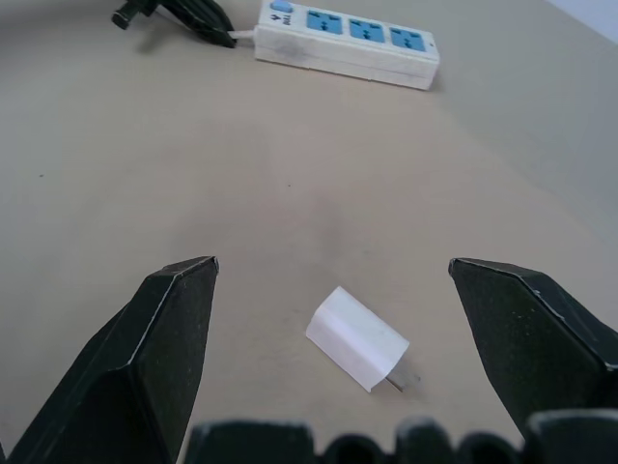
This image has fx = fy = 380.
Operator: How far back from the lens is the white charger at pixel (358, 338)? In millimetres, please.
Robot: 190 millimetres
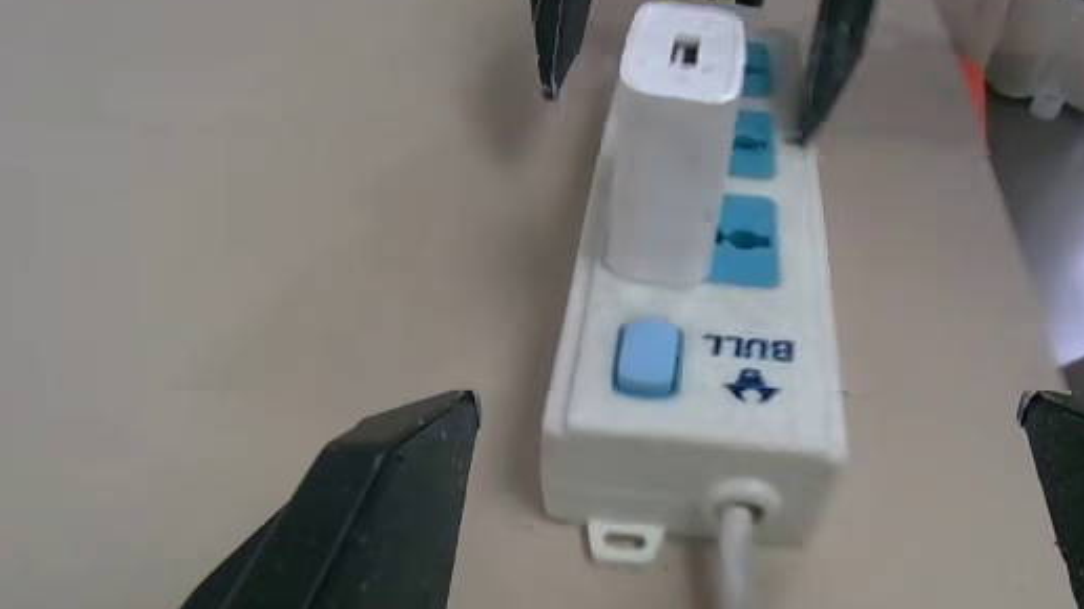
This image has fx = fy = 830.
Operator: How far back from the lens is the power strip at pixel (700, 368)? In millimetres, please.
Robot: 162 millimetres
